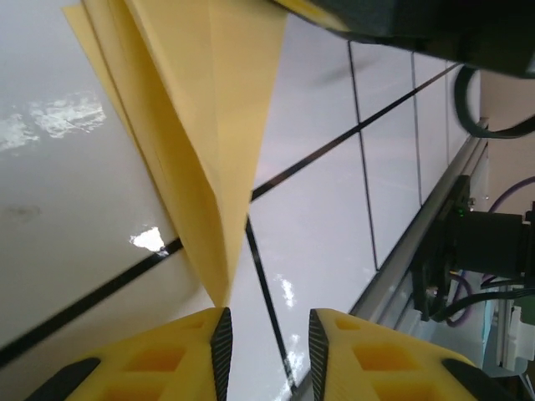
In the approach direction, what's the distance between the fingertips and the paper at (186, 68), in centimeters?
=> 3.5 centimeters
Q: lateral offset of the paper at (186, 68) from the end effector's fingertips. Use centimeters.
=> left: 2.5 centimeters
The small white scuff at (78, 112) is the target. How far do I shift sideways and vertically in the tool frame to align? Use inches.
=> left: 1.8 inches / up: 2.3 inches
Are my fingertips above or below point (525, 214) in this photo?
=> below
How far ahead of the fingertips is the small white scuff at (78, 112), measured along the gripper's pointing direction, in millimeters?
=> 9 millimeters
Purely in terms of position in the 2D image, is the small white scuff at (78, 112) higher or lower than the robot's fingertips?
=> higher
